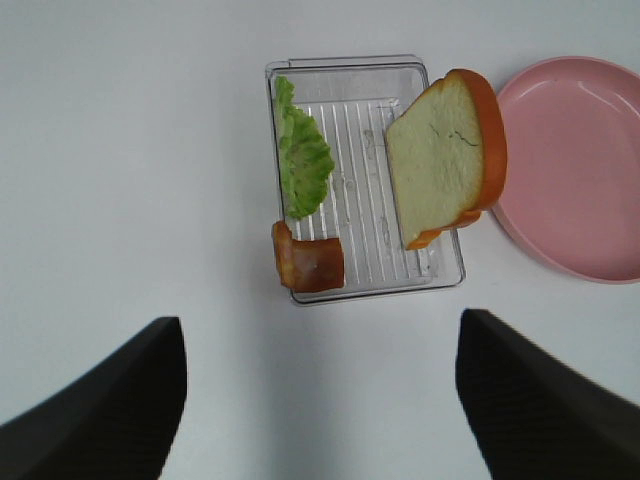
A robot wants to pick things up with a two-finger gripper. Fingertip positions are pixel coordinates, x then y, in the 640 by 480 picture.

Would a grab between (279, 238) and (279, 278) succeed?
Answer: No

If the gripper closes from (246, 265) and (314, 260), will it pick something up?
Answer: Yes

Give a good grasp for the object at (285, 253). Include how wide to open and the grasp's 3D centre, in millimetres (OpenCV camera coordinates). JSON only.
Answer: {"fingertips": [[253, 259], [306, 258]], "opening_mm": 37, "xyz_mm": [-26, 28, 343]}

